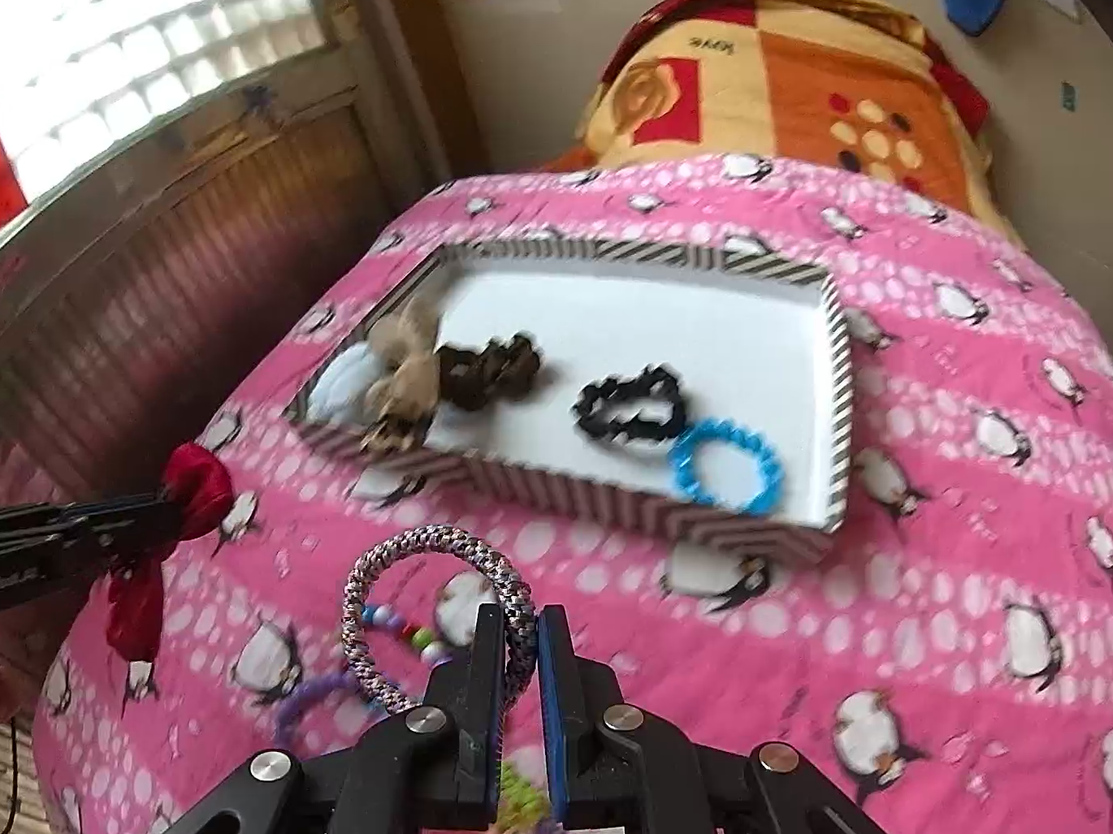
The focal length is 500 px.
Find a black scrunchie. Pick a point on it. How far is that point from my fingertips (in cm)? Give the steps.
Where the fingertips would meet: at (512, 630), depth: about 12.9 cm
Black scrunchie: at (656, 384), depth: about 28.3 cm
Forward = object depth - fingertip depth = 28.3 - 12.9 = 15.4 cm
Right of the fingertips: about 8.6 cm
Down from the fingertips: about -10.0 cm
Total distance = sqrt(forward^2 + right^2 + down^2) = sqrt(15.4^2 + 8.6^2 + (-10.0)^2) = 20.3 cm
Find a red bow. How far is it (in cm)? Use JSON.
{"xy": [195, 479], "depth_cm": 18.5}
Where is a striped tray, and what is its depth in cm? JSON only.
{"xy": [750, 329], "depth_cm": 30.0}
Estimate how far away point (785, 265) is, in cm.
28.9
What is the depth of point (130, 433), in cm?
42.2
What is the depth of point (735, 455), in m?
0.244
